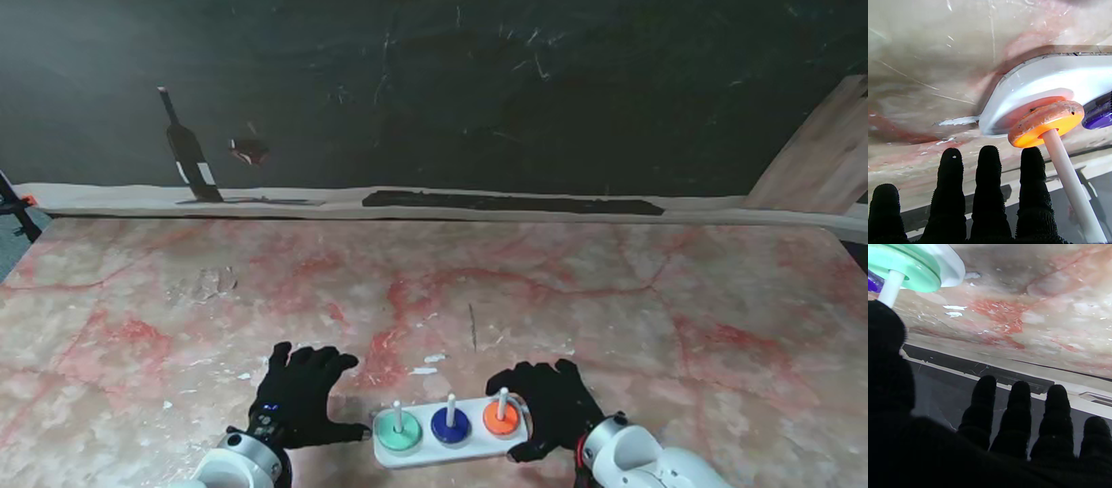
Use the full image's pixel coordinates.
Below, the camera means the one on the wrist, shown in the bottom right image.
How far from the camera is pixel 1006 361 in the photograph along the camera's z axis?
0.597m

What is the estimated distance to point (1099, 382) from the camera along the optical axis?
475 mm

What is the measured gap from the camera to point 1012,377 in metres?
0.570

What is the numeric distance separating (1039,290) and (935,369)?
58.2 cm

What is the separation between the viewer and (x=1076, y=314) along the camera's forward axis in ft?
0.600

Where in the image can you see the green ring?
[898, 264]

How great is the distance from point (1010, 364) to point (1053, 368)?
0.136m

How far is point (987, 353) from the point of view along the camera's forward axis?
596 millimetres

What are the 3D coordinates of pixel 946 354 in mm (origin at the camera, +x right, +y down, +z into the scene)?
(-159, -43, 690)

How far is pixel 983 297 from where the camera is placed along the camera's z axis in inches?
7.99

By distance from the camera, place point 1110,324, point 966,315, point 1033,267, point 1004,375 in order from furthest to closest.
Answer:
point 1004,375 > point 966,315 > point 1110,324 > point 1033,267

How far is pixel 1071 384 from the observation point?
1.639 ft

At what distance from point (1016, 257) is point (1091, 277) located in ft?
0.180

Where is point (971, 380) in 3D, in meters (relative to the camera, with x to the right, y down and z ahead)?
(-0.059, 0.046, 0.620)

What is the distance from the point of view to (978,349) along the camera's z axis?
55.6 cm

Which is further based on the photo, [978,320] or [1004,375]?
[1004,375]

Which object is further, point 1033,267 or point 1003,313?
point 1003,313

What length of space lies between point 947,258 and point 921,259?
20mm
